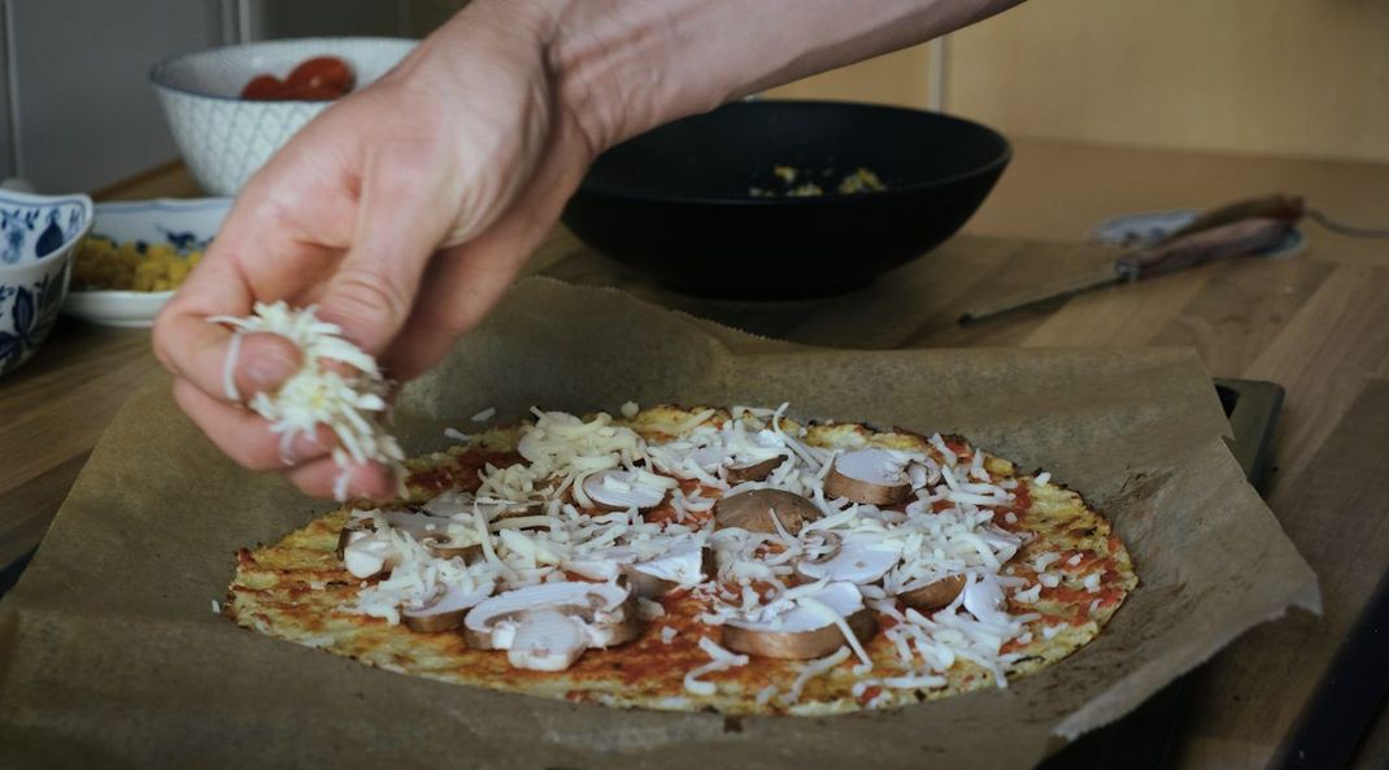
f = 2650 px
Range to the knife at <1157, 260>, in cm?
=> 129.7 centimeters
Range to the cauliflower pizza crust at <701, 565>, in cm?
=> 93.9 centimeters
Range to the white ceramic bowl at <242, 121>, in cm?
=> 131.7 centimeters
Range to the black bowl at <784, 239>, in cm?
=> 117.8 centimeters
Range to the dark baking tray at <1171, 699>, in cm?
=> 84.8 centimeters
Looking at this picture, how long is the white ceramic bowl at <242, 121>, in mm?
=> 129 millimeters
